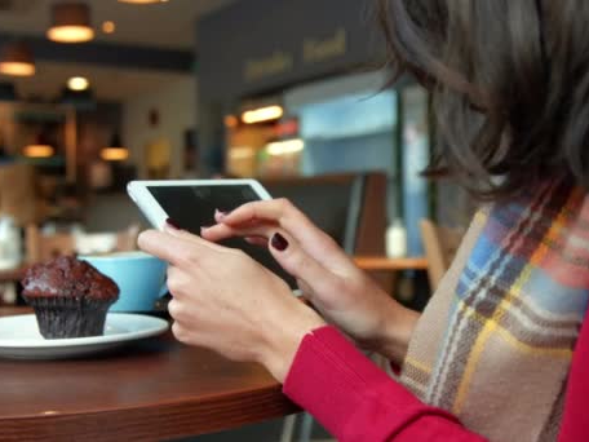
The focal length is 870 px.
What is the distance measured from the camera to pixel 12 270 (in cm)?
404

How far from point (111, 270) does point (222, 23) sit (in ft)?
26.2

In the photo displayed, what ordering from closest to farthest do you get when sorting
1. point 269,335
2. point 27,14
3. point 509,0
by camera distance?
1. point 509,0
2. point 269,335
3. point 27,14

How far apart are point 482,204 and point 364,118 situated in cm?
614

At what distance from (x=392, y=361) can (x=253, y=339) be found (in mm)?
305

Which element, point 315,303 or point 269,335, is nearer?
point 269,335

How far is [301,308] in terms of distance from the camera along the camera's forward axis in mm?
880

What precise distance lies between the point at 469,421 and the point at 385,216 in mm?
2247

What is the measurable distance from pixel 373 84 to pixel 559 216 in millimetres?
5842

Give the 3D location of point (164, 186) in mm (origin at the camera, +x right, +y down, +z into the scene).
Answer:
(-157, -41, 1048)

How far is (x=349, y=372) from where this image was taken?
81 cm

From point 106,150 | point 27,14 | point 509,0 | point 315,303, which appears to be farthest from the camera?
point 106,150

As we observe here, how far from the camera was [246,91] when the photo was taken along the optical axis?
8.68m

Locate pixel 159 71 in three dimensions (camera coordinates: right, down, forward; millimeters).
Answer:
(-1693, -1871, 10845)

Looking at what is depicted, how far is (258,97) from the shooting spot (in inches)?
339

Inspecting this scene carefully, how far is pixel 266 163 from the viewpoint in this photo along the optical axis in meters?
8.66

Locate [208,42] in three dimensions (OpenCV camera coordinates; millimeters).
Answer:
(-919, -1913, 9254)

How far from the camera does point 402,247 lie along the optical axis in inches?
179

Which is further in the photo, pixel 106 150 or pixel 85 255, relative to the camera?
pixel 106 150

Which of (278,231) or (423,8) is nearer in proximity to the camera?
(423,8)

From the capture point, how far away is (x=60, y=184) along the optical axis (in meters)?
14.4

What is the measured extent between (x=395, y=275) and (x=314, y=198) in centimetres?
202

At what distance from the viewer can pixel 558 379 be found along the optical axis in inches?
31.3
